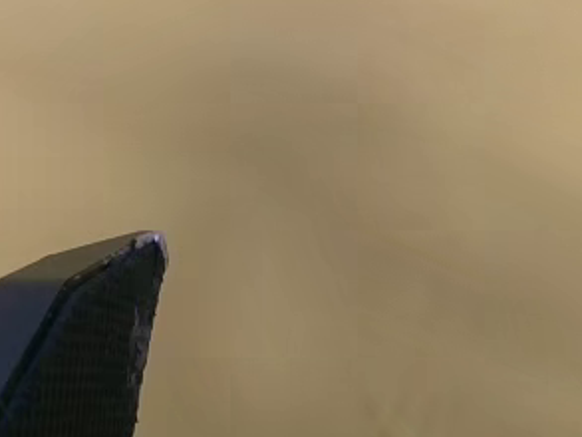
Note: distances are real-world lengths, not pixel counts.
Question: From the point at [348, 412], how far is the point at [398, 386]?
Answer: 0.9 cm.

Question: How far from the camera would you say the point at [94, 382] is?
Answer: 8.1 cm.

Question: Which has the larger depth value, the point at [348, 412] or the point at [106, 404]?
Answer: The point at [348, 412].

Question: Out of the point at [40, 414] and the point at [398, 386], which is closer in?
Answer: The point at [40, 414].

Question: Verify: the point at [394, 360] has smaller depth from the camera than the point at [118, 334].
Answer: No.

